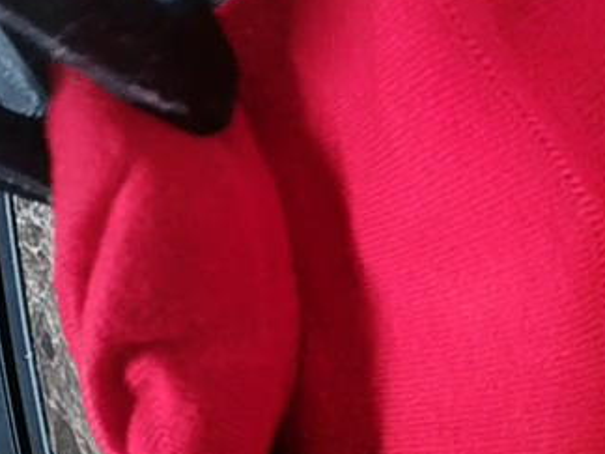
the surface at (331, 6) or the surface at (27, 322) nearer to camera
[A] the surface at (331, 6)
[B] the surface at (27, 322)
[A]
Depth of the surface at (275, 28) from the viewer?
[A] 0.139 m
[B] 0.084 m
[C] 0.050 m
[B]
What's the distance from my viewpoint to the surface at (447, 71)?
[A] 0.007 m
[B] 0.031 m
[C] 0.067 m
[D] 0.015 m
[C]
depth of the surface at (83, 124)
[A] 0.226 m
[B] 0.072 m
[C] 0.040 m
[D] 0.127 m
[B]
